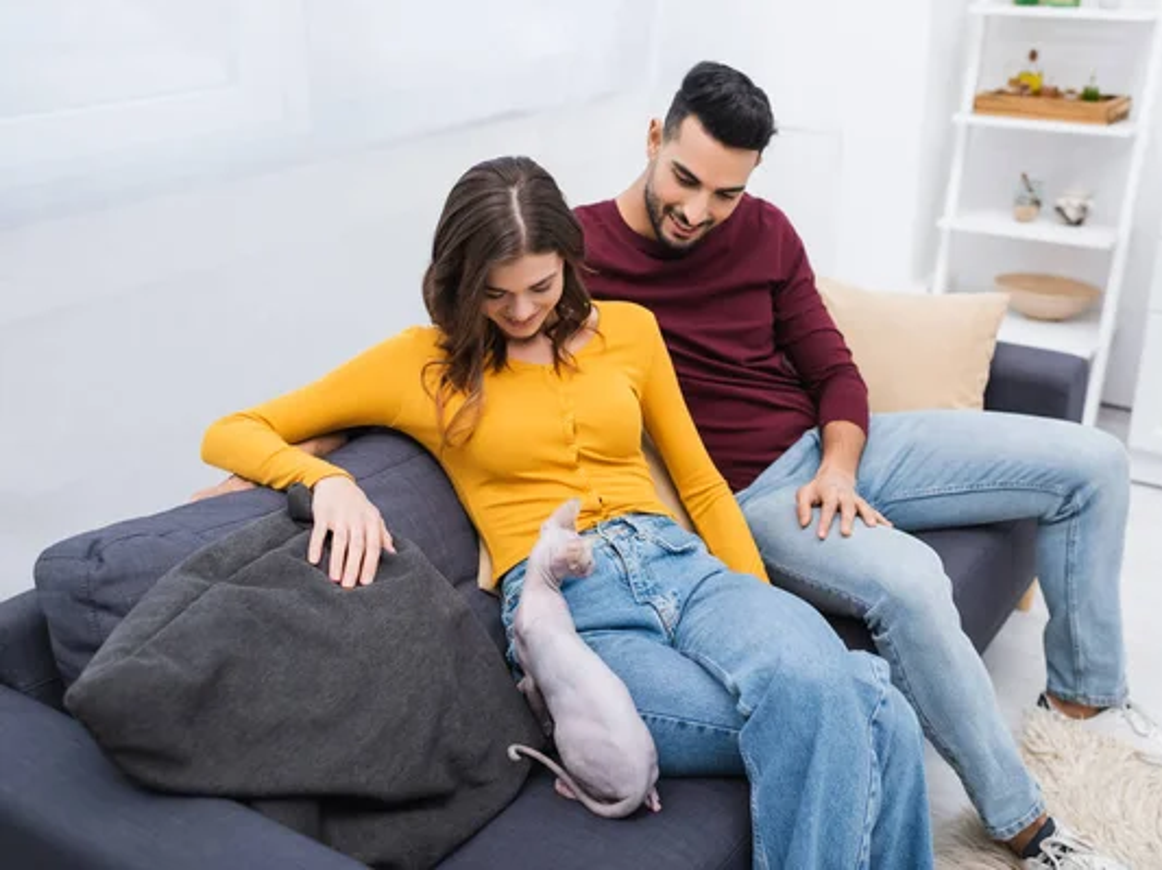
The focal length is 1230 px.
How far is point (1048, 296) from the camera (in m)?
3.168
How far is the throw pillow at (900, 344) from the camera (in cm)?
210.9
